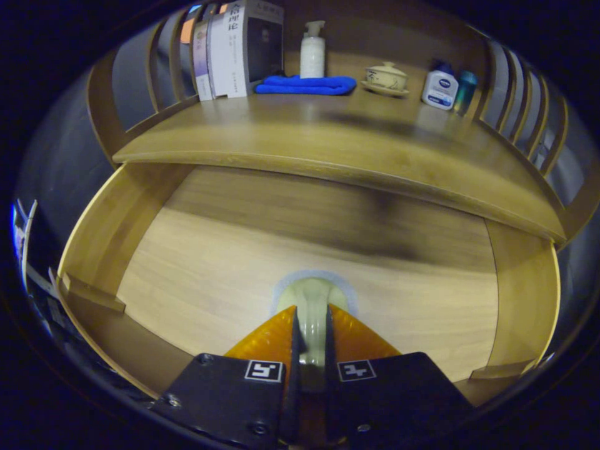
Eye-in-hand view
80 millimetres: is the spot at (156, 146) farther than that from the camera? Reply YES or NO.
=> YES
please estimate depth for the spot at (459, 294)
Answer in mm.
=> 149 millimetres
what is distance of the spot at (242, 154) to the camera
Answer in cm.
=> 12 centimetres
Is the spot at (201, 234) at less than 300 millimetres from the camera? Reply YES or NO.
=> YES
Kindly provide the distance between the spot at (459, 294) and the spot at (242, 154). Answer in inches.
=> 10 inches
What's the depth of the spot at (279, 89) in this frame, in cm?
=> 23 centimetres
